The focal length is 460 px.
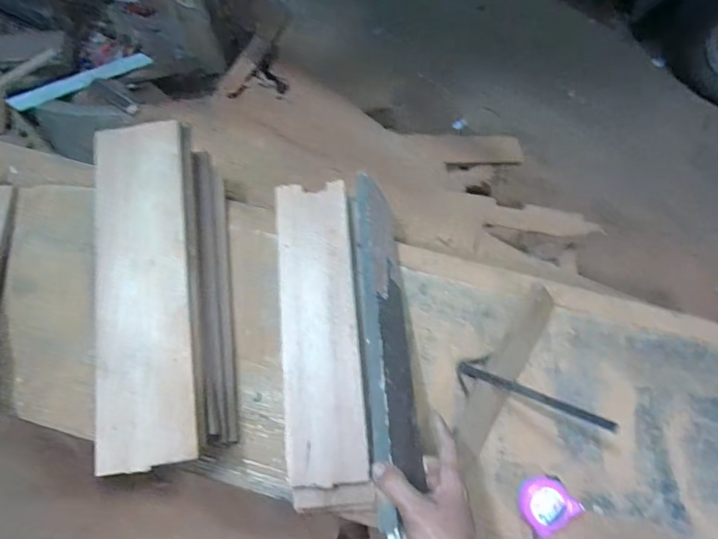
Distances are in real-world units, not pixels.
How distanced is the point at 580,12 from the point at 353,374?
1568 mm

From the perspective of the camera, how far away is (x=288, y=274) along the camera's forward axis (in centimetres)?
66.6

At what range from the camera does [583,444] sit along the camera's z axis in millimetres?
662

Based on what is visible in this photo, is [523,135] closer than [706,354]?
No

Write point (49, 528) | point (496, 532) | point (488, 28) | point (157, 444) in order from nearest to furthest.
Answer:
point (157, 444) → point (496, 532) → point (49, 528) → point (488, 28)

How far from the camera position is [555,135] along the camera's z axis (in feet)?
5.486

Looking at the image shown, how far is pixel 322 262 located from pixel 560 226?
0.605 meters

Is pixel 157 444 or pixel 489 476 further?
pixel 489 476

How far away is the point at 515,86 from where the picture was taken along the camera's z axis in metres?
1.684

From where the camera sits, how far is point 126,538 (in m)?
1.342

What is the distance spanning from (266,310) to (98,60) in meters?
1.222

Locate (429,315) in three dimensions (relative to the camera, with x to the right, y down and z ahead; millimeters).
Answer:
(110, 72, 720)

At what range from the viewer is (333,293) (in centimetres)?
65.4

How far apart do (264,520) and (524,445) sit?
81.0cm

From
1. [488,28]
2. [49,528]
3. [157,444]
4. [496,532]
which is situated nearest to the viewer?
[157,444]

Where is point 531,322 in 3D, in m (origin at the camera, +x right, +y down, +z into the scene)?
(0.250, 0.077, 0.675)

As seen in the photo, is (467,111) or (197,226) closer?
(197,226)

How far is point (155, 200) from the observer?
2.075 feet

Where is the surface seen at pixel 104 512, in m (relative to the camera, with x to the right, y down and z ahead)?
(-0.735, 0.702, 1.340)

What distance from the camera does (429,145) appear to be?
1046 mm

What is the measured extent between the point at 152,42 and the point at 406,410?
1614 millimetres

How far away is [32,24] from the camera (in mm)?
1321

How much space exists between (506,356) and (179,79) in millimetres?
1453
